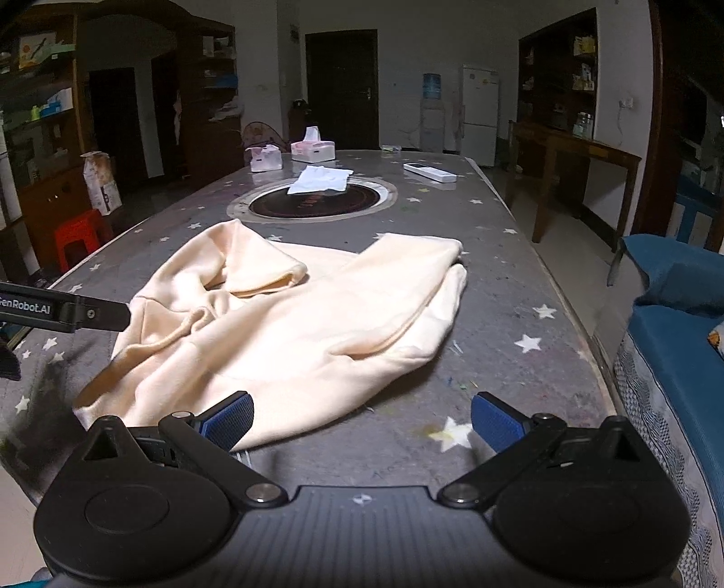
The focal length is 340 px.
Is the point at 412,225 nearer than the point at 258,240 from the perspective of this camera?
No

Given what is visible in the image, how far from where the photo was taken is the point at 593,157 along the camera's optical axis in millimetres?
1658

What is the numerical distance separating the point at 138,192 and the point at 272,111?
2.22 m

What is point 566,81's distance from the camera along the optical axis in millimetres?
2474

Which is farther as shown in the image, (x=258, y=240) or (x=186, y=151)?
(x=186, y=151)

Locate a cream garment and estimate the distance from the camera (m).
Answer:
(289, 326), 0.252 m

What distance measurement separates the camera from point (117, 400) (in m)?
0.16

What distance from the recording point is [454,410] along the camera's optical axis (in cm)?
20.1

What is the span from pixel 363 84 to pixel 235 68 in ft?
6.07

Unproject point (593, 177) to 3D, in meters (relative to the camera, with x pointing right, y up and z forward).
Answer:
(2.048, 1.200, 2.280)

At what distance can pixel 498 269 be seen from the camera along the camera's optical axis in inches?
13.85

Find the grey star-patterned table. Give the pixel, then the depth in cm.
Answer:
(497, 316), 28.1 cm

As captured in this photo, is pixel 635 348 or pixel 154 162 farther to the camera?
pixel 154 162

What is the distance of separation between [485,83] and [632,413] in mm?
4395

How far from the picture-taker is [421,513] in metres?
0.05

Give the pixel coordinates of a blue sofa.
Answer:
(679, 326)

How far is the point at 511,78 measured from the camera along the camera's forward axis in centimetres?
360.8

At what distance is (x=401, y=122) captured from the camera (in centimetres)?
435.3

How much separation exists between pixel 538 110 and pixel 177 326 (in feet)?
15.74

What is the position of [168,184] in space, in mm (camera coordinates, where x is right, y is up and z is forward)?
(-2783, 1843, 3997)
